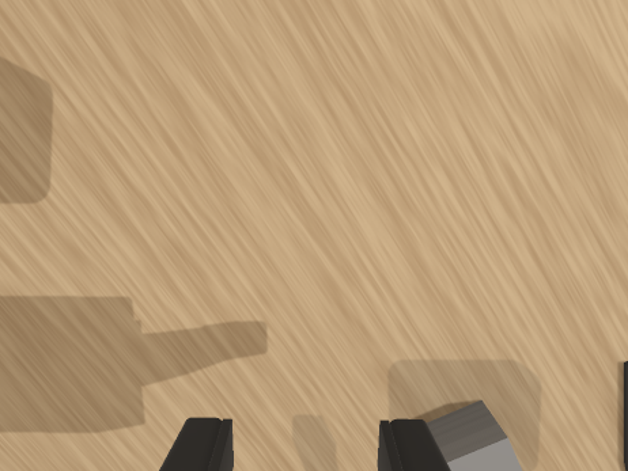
Input: For this frame, decide whether the end effector is aligned with point x=549, y=198 to within 0.04 m. Write 1 for yes and 0 for no.
Output: 0
Input: How far are the pincers' tips from the block (m)? Leave out the unit.
Output: 0.09
Input: how far ahead along the gripper direction is point x=288, y=410
[m] Leave out the unit.
Output: 0.09
Input: How far away along the pointing direction is point x=549, y=198 from the gripper fingertips (m)? Leave out the unit.
Output: 0.09
